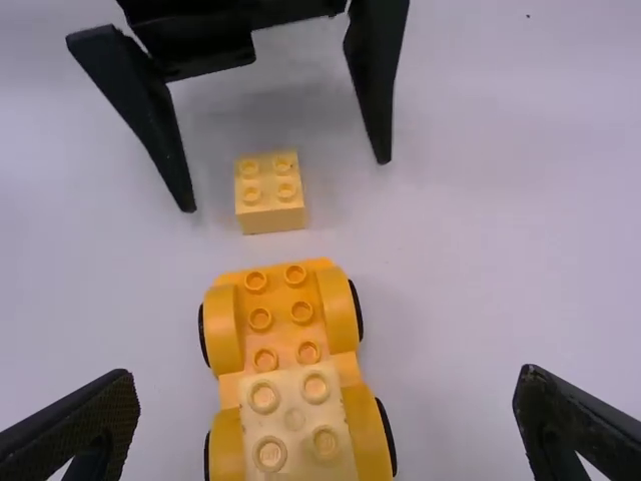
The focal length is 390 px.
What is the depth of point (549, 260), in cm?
19.2
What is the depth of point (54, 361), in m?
0.165
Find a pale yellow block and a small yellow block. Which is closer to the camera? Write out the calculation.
Pale yellow block: pixel (296, 440), depth: about 11.6 cm
Small yellow block: pixel (267, 184), depth: about 19.1 cm
Depths: 11.6 < 19.1
Closer: pale yellow block
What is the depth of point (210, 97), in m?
0.248
